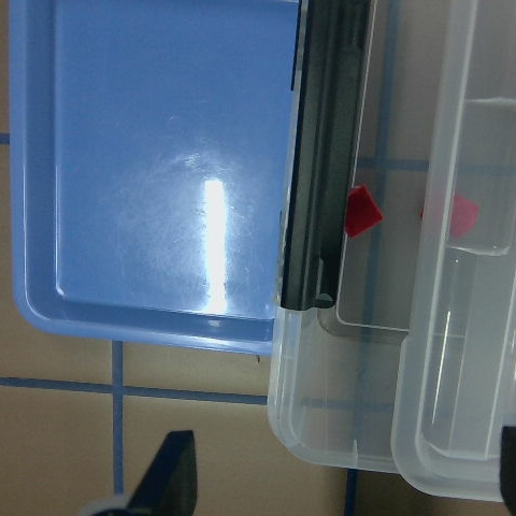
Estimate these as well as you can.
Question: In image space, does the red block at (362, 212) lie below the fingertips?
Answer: No.

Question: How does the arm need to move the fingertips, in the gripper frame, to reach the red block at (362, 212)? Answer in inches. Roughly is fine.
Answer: To get to the red block at (362, 212): 1 inch right, 3 inches up and 10 inches forward.

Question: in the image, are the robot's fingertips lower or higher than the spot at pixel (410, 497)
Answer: In the image, the robot's fingertips appear higher than the spot at pixel (410, 497).

